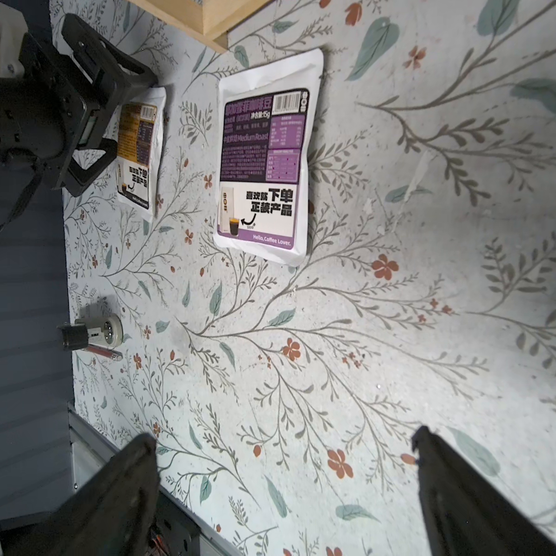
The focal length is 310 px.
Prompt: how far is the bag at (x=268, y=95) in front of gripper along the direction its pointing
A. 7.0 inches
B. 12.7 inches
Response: A

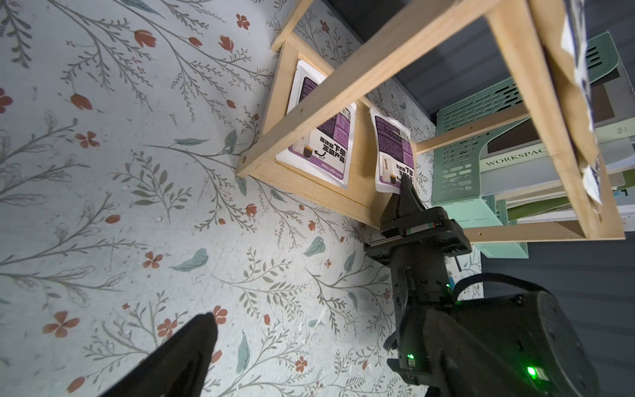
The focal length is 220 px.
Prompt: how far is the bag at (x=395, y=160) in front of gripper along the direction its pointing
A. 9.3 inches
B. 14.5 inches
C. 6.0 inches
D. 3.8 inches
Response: A

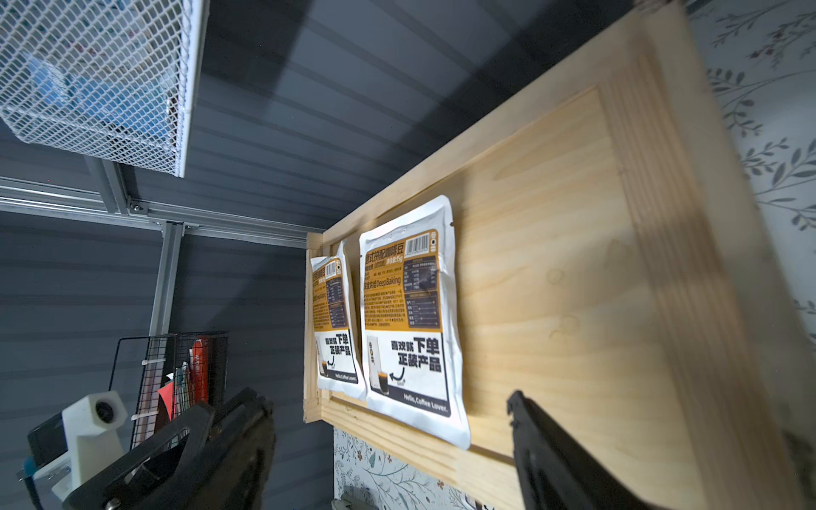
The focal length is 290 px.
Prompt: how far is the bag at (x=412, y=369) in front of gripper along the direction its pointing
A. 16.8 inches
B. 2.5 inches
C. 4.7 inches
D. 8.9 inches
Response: B

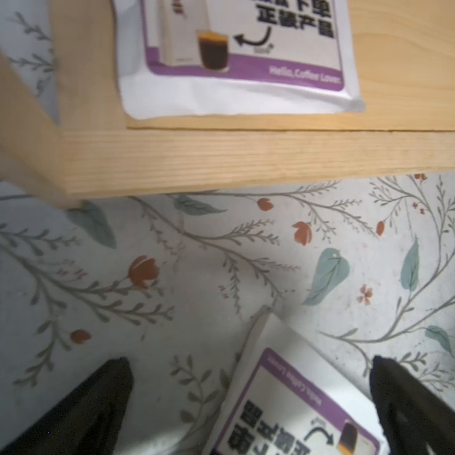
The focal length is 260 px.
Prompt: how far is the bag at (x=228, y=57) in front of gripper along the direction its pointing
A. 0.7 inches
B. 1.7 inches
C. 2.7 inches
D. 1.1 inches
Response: B

